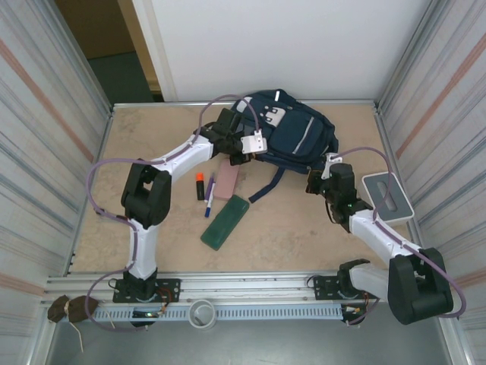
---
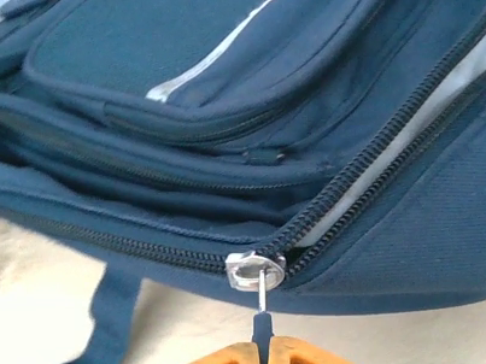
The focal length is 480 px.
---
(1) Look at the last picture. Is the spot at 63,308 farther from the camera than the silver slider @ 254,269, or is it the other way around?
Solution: the spot at 63,308
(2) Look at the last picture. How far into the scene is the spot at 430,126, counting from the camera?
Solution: around 0.131m
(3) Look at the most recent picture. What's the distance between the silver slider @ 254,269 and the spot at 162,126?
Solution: around 0.079m
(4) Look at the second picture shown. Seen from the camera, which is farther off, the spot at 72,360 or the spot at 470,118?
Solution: the spot at 72,360
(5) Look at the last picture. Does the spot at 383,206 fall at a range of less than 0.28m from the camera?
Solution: yes
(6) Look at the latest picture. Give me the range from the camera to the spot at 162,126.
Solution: around 0.168m
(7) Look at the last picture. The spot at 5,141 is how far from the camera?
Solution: around 0.204m
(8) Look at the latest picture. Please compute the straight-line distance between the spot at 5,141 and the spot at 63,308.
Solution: around 0.106m
